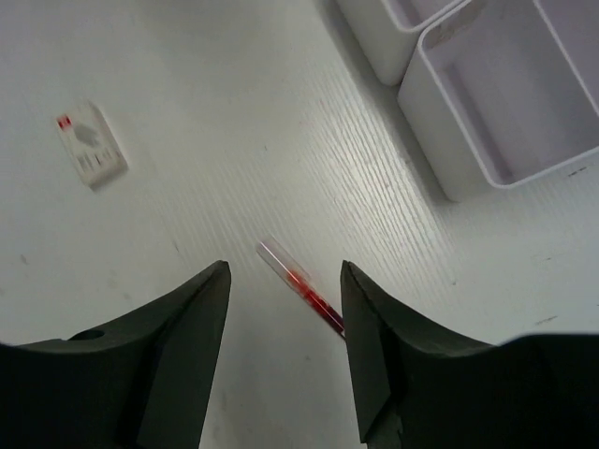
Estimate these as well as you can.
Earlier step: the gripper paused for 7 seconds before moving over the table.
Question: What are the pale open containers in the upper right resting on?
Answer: They are resting on a light-coloured tabletop.

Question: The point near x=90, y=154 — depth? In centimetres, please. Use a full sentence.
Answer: The point near x=90, y=154 lies at roughly 26.1 cm from the camera.

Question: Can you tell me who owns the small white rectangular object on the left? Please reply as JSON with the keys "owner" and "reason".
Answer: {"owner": null, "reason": "The photo doesn't show who it belongs to."}

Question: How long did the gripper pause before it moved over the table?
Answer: 7 seconds

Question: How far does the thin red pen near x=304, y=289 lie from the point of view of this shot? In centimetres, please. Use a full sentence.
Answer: The thin red pen near x=304, y=289 appears at a camera distance of 25.9 cm.

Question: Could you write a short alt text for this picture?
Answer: Two dark gripper fingers reach over a pale tabletop holding a few small objects and some open bins.

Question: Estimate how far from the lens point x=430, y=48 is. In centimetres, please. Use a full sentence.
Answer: Point x=430, y=48 sits 21.1 cm from the camera.

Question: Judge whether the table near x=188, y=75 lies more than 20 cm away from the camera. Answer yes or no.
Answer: yes

